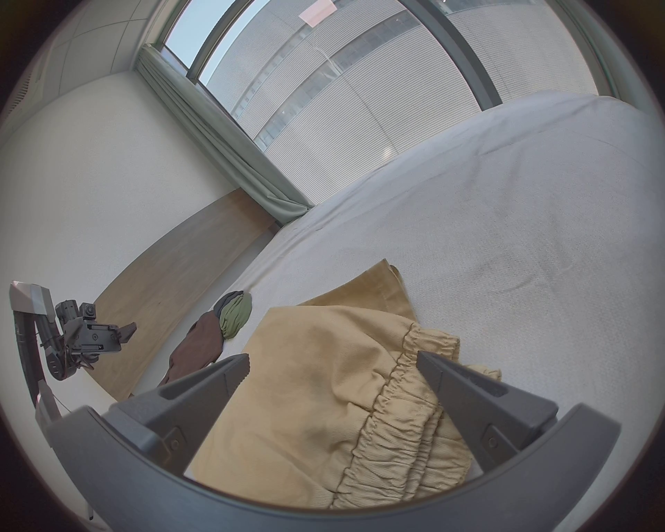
**Question:** I need to know: is the point at (309,291) over 120 millimeters from the camera?
**Answer:** Yes.

**Question:** Which has more distance from the camera: the point at (380,159) or the point at (315,383)? Answer in a sentence.
**Answer:** I think the point at (380,159).

**Question:** Which is nearer to the camera, would you say: the point at (406,239) or the point at (411,193)? Answer in a sentence.
**Answer:** The point at (406,239) is closest.

**Question:** What is the direct line distance between the point at (380,159) and the point at (411,193)? Roughly is fine. Answer in a sentence.
**Answer:** I'd say 838 millimeters.

**Question:** In this picture, how far from the camera is the point at (410,136)? Roughly is fine. Answer in a sentence.
**Answer:** That's 829 millimeters.

**Question:** How far back from the lens is the point at (311,408)? Roughly is fine. Tell me briefly.
**Answer:** Close to 99 millimeters.

**Question:** Estimate how far the point at (311,408) lies from the point at (410,136) in the physical scene. Roughly is fine. Tell me briefly.
**Answer:** ~1200 millimeters

